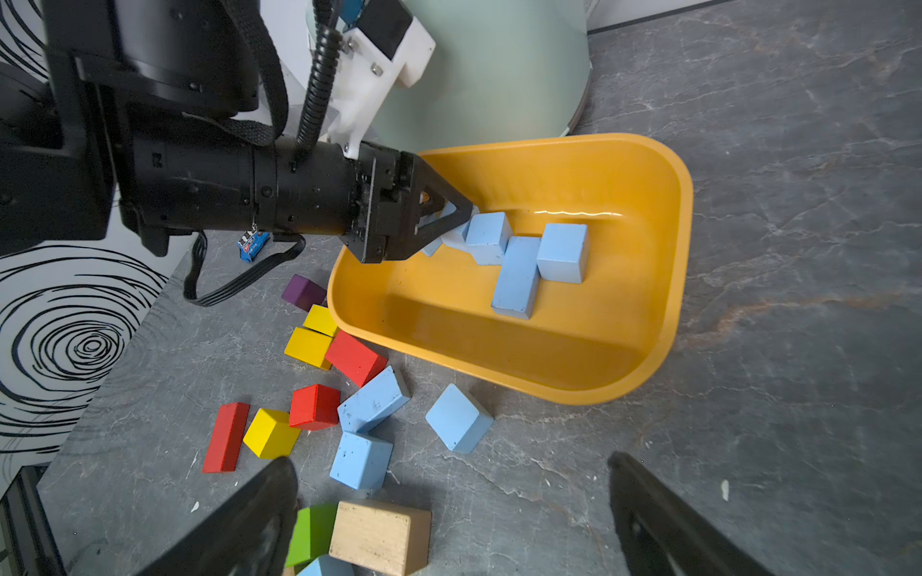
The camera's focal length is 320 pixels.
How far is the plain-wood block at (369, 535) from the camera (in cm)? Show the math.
Actual span ≈ 6.5 cm
Edges: (334, 529), (428, 547)
Span in the image = √((428 - 334)² + (547 - 529)²) = 96 px
Distance from the camera = focal length · actual span / span in the image = 320 · 6.5 / 96 = 21.7 cm
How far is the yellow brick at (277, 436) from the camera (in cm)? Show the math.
Actual span ≈ 4.2 cm
Edges: (250, 423), (293, 445)
Span in the image = √((293 - 250)² + (445 - 423)²) = 48 px
Distance from the camera = focal length · actual span / span in the image = 320 · 4.2 / 48 = 28.0 cm
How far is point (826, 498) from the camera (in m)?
0.152
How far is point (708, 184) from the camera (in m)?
0.235
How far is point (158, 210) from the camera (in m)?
0.158
